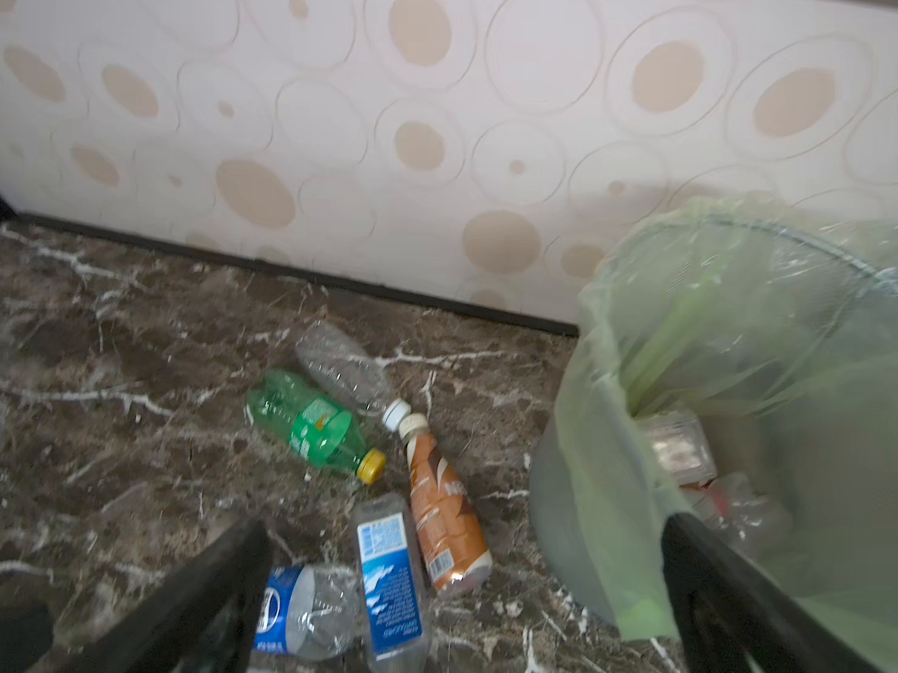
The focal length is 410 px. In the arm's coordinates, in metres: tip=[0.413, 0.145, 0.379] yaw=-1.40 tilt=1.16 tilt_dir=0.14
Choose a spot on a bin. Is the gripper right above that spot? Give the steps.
Bin: pixel (828, 399)
Spot straight below the gripper: (429, 628)
Error right in the image ~ 0.312 m
Error up in the image ~ 0.131 m
Image right, in the arm's axes = (cos(yaw), sin(yaw)) = (cos(-1.40), sin(-1.40)) = (0.170, -0.985)
Image up, in the arm's axes = (-sin(yaw), cos(yaw)) = (0.985, 0.170)
Move = error right * image right + error up * image up = 0.312 * (0.170, -0.985) + 0.131 * (0.985, 0.170) = (0.182, -0.285) m
Target = tip + move = (0.413, 0.145) + (0.182, -0.285) = (0.595, -0.140) m
Length of the move = sqrt(0.182**2 + (-0.285)**2) = 0.338 m
Lined up (within 0.02 m)? 0.338 >= 0.02, so no
